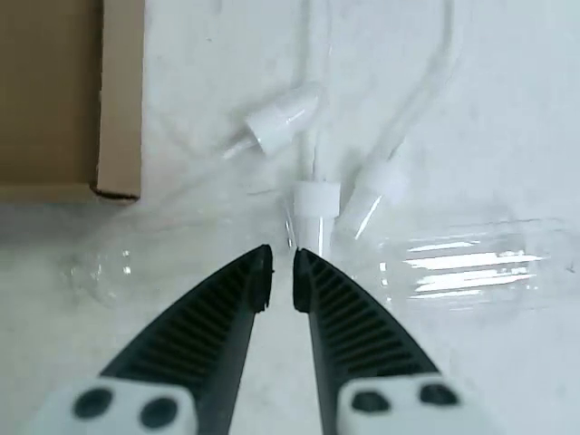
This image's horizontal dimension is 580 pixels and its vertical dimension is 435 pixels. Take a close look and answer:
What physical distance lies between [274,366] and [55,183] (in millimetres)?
146

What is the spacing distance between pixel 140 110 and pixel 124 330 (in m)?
0.113

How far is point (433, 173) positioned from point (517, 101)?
0.063 m

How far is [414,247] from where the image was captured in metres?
0.218

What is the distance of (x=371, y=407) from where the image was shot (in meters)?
0.077

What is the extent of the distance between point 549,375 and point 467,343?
0.048 meters

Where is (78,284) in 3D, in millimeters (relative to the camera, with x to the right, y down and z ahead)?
(-112, 34, 210)

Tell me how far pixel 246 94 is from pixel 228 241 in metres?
0.079

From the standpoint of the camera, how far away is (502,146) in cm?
22.3

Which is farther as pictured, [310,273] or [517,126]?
[517,126]

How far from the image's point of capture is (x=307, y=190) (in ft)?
0.665

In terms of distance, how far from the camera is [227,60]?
22.0 cm

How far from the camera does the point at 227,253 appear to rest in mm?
214

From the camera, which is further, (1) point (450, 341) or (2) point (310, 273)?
(1) point (450, 341)

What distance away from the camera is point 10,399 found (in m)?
0.205

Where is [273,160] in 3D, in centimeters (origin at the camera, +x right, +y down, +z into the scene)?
(-1.3, -3.0, 21.6)

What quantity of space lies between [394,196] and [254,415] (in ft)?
0.441

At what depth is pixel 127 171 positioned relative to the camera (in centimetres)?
19.3

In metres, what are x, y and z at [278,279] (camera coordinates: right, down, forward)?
(-0.010, 0.033, 0.215)

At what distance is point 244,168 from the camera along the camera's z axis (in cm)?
21.6

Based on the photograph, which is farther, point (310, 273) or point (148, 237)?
point (148, 237)
